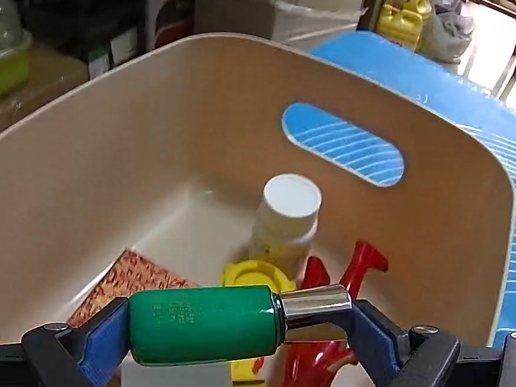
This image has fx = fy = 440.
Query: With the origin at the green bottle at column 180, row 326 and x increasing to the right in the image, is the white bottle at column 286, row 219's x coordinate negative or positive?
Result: positive
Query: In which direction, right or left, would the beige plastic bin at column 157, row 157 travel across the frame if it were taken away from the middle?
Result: left
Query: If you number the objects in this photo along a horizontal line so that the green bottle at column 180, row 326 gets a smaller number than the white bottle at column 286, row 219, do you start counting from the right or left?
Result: left
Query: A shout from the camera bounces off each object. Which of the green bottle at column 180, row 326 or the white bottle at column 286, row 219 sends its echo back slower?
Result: the white bottle
